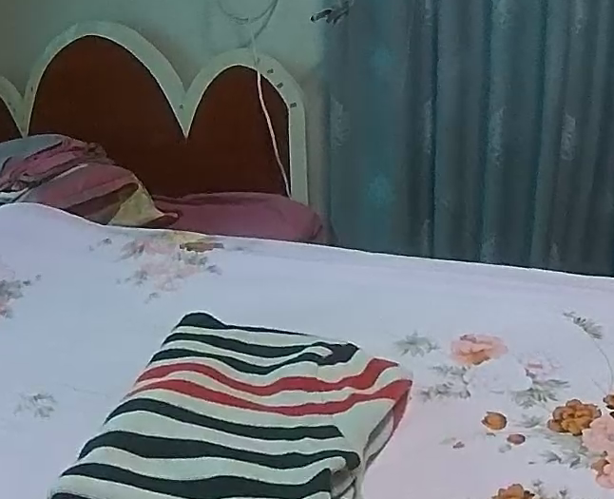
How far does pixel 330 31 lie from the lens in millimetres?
1869

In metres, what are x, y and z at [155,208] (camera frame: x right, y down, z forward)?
(-0.427, -0.122, 1.972)

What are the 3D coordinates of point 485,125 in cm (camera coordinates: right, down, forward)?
(44.8, -32.5, 176.3)

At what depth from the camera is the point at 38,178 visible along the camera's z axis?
171.9cm

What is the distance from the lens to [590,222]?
1719 mm

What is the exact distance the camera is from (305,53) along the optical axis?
1.953 meters

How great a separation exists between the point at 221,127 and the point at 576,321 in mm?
1517

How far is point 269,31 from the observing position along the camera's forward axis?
197.5 centimetres

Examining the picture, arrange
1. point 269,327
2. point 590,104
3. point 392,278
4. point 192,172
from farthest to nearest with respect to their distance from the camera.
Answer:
point 192,172 > point 590,104 > point 392,278 > point 269,327

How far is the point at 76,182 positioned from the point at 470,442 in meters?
1.489

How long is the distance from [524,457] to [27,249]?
0.755 metres

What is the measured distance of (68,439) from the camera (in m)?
0.565

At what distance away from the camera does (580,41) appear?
1602 millimetres

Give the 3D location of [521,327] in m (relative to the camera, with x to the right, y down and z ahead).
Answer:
(0.223, 0.079, 0.711)

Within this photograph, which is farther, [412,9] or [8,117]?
[8,117]

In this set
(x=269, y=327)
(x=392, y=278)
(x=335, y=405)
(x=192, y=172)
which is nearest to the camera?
(x=335, y=405)

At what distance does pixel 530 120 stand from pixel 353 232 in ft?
1.910

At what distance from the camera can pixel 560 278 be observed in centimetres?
82.3

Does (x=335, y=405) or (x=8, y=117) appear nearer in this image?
(x=335, y=405)

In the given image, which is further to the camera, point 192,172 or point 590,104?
point 192,172

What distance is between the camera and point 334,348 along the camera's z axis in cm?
64.2

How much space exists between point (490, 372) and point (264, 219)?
133.5 centimetres

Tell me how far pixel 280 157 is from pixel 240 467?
1.618 metres
